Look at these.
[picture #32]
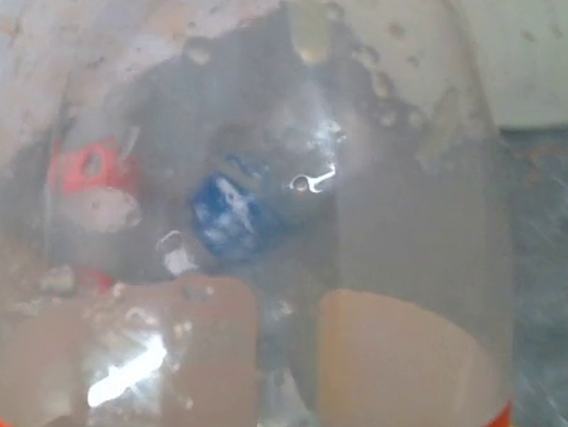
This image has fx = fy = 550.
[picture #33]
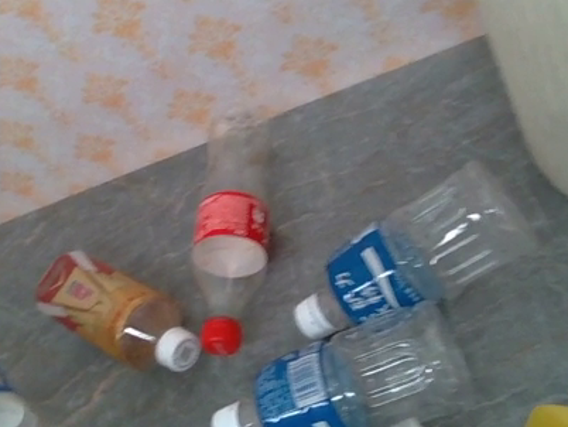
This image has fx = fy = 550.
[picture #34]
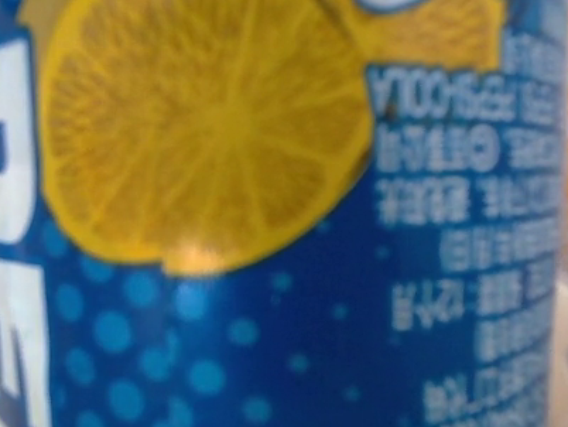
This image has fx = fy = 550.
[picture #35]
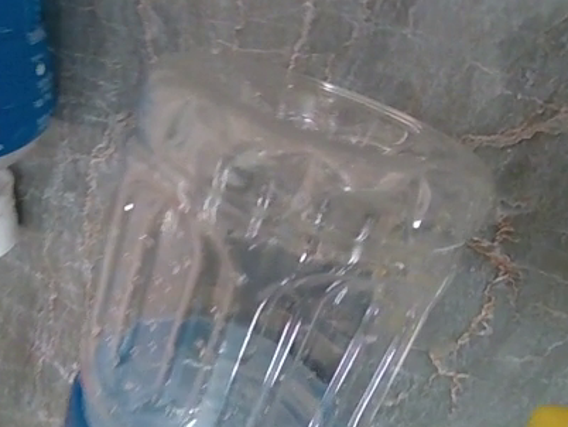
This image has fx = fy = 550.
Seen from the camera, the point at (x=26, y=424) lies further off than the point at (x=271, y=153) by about 7 cm.
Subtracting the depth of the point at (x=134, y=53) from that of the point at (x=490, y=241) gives -3 cm.
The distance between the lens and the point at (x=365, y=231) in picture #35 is 13 cm.
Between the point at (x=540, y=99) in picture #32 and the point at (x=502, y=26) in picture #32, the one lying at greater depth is the point at (x=540, y=99) in picture #32.
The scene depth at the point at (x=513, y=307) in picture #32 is 28 cm.
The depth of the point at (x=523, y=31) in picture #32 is 26 cm.
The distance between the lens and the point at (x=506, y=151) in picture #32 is 33 cm.
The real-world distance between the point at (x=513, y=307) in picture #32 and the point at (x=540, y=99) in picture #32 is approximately 11 cm.
